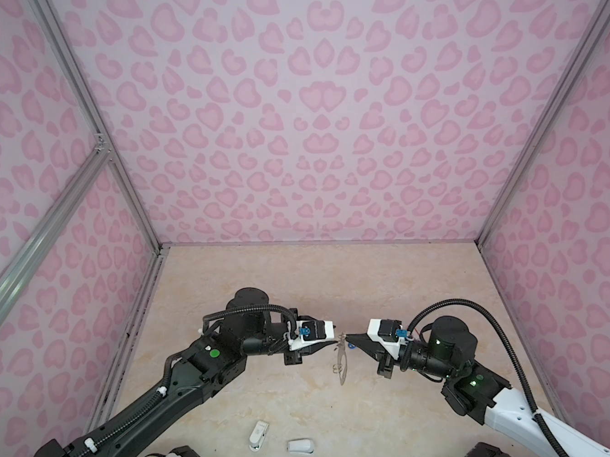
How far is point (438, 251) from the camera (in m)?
1.210
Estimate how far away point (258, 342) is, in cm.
59.3
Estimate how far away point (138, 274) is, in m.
1.168
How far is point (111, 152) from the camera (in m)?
0.945
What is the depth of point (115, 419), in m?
0.448
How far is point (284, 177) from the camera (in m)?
1.064
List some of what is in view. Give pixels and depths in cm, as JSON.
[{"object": "white clip device", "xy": [256, 438], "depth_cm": 78.3}, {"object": "white rounded plastic piece", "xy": [297, 446], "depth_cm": 78.5}]
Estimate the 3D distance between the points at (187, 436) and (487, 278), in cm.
102.0
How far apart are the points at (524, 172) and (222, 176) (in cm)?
90.2
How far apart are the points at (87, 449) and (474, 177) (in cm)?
114.9
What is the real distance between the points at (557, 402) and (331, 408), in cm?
61.2
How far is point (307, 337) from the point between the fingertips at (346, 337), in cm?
16.5
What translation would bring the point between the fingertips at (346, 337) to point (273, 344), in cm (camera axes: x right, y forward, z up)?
-14.2, -9.2, 0.5
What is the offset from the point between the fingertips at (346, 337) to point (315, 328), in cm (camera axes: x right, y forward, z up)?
-7.0, -15.0, 4.3
